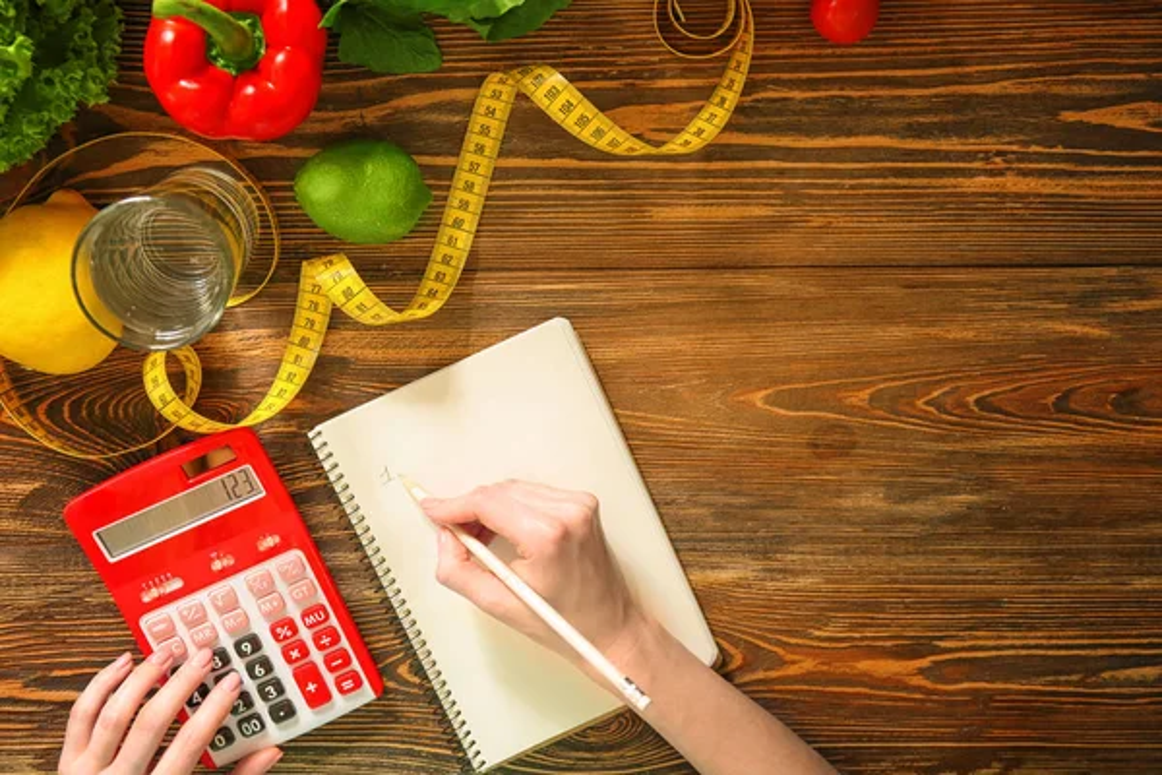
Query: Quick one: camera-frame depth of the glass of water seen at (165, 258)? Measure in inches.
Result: The depth is 32.4 in.
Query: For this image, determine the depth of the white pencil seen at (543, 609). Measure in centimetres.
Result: Roughly 79.3 cm.
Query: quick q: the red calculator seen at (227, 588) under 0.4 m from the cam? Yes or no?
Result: no
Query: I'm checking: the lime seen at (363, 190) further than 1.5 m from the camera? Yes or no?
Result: no
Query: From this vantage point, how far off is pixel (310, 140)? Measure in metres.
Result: It's roughly 0.838 m from the lens.
